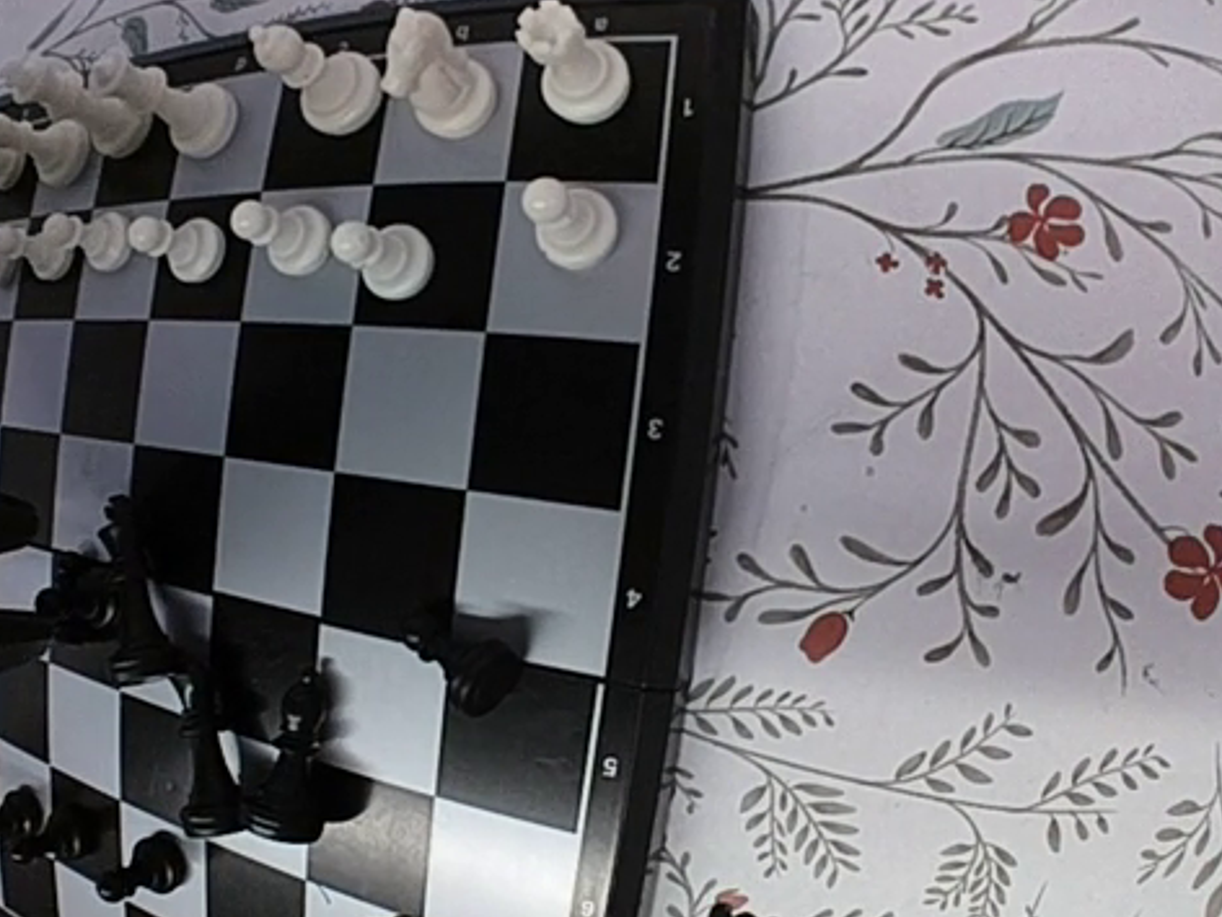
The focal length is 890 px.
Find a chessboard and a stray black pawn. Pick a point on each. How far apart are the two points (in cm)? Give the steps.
Chessboard: at (337, 457), depth ~ 18.5 cm
Stray black pawn: at (480, 667), depth ~ 15.9 cm
Gap in the image plane ~ 5.1 cm
Depth gap = 18.5 - 15.9 = 2.6 cm
Straight-line distance = sqrt(gap in the image plane**2 + depth gap**2) = sqrt(5.1**2 + 2.6**2) = 5.7 cm
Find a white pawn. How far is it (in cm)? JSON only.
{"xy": [573, 218], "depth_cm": 15.3}
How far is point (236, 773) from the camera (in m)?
0.197
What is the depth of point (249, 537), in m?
0.193
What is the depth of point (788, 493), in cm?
16.9
